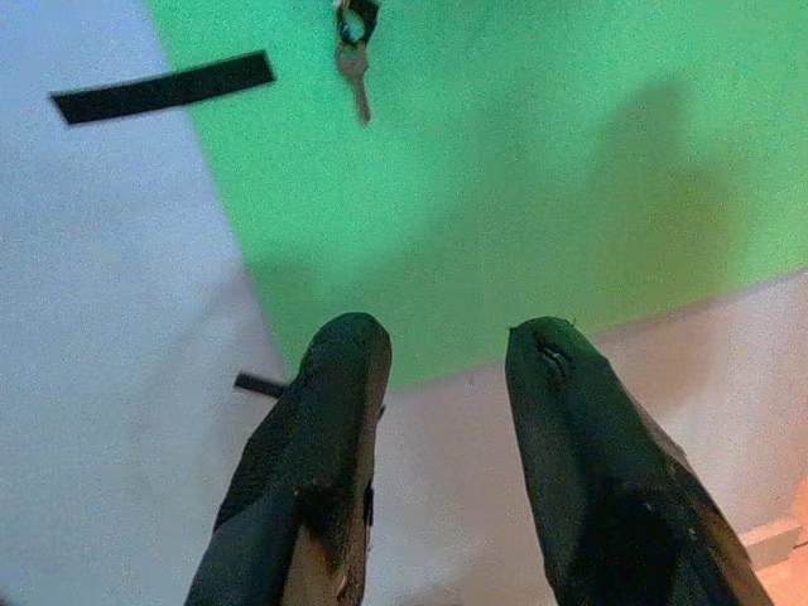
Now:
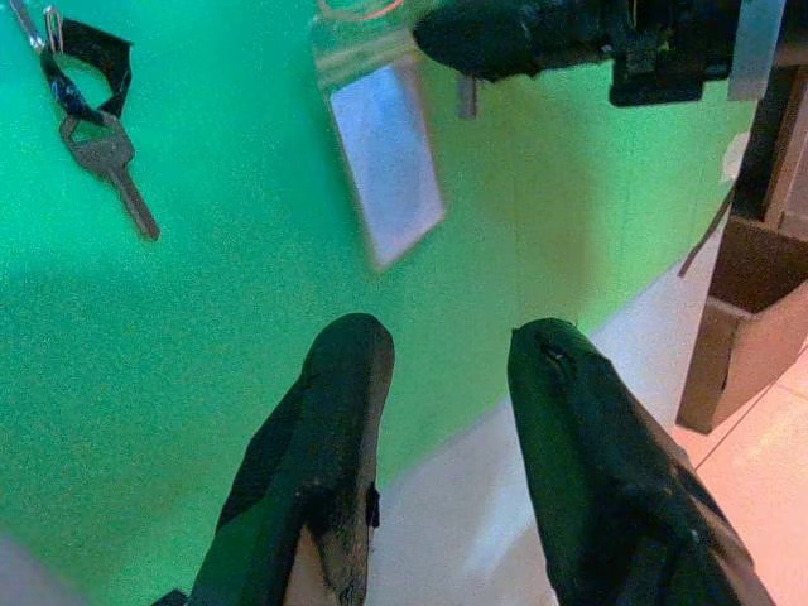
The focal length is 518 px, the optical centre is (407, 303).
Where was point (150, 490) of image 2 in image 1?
[329, 287]
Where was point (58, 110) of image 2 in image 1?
[338, 38]
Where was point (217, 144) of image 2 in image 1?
[415, 69]
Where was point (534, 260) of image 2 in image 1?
[647, 214]
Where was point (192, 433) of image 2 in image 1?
[361, 258]
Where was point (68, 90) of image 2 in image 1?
[345, 27]
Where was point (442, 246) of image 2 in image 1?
[561, 177]
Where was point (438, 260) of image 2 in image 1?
[556, 188]
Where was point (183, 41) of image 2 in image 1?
[408, 4]
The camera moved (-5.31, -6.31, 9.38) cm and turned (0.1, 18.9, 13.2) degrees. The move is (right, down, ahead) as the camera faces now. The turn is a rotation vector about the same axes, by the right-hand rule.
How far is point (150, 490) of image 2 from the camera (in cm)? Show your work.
Match in image 1: (329, 287)
Lens distortion: small
Corrected for the turn = (329, 287) rotated by (-0.1, -18.9, -13.2) degrees = (138, 328)
Parallax in y = 328 - 490 = -162 px
Pixels from centre = 328 - 303 = 25 px
Depth = (focal length × move down - pixels from centre × move ahead) / parallax = (518 × (-6.31) - 25 × 9.38) / (-162) = (-3268.58 - 234.5) / (-162) = -3503.08 / (-162) = 21.6 cm
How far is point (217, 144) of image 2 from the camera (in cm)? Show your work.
Match in image 1: (415, 69)
Lens distortion: small
Corrected for the turn = (415, 69) rotated by (-0.1, -18.9, -13.2) degrees = (181, 79)
Parallax in y = 79 - 144 = -65 px
Pixels from centre = 79 - 303 = -224 px
Depth = (focal length × move down - pixels from centre × move ahead) / parallax = (518 × (-6.31) - (-224) × 9.38) / (-65) = (-3268.58 - (-2101.12)) / (-65) = -1167.46 / (-65) = 18.0 cm
